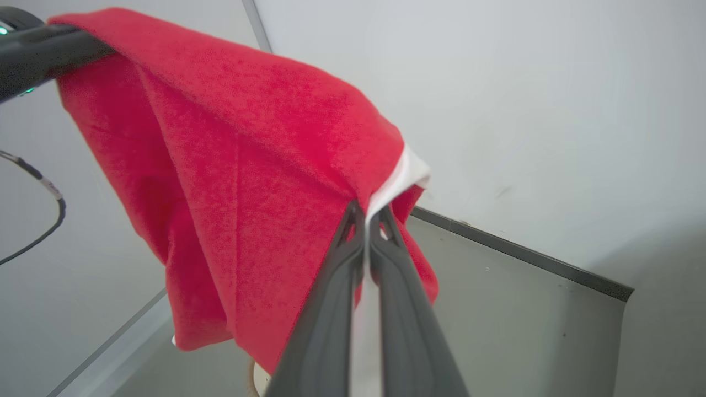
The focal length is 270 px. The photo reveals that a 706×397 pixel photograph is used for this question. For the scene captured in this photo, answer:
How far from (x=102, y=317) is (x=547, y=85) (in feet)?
3.10

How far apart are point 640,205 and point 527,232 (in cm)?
19.1

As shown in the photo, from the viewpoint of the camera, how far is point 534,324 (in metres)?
0.51

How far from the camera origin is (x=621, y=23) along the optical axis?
0.29 metres

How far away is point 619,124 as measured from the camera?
1.145 feet

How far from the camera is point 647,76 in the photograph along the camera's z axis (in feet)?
0.99

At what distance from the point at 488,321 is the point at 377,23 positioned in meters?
0.60

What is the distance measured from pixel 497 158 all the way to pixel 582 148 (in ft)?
0.43

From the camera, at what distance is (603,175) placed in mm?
398

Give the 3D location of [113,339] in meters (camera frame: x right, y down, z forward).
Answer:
(-0.535, 0.318, 0.595)

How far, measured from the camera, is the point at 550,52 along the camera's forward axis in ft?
1.18

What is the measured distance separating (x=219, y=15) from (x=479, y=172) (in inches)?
23.51

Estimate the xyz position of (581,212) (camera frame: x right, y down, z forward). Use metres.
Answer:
(0.390, 0.023, 0.454)

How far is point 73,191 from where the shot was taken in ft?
1.59

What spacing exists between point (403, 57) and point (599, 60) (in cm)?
28.8

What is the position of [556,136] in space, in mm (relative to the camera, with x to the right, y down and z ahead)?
(317, -96, 415)

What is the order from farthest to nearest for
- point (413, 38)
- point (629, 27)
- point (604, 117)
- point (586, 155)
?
1. point (413, 38)
2. point (586, 155)
3. point (604, 117)
4. point (629, 27)

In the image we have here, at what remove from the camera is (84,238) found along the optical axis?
51.5 cm

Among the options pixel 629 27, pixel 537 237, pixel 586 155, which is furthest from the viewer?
pixel 537 237

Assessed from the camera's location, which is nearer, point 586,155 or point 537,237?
point 586,155

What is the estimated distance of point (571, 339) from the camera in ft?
1.55

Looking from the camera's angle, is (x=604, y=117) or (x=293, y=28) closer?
(x=604, y=117)

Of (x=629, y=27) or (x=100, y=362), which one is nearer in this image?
(x=629, y=27)
